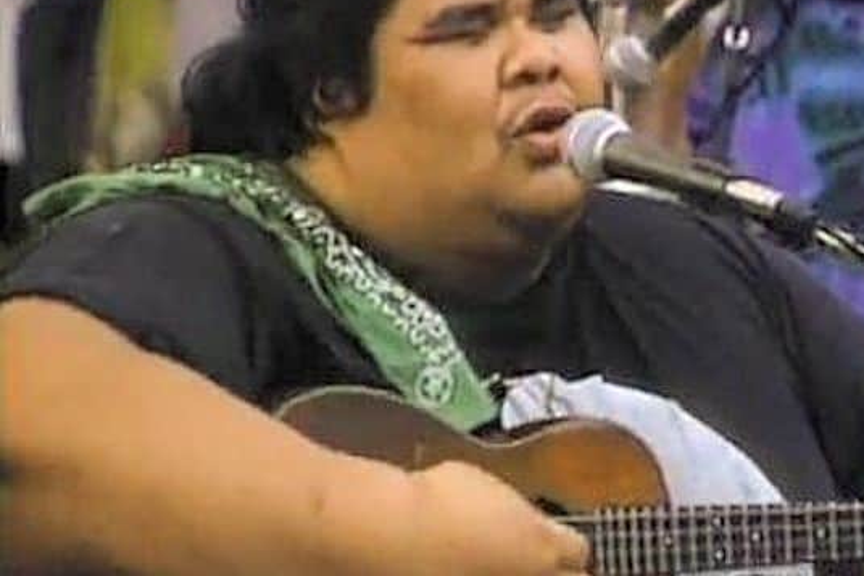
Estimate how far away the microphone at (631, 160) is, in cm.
459.9
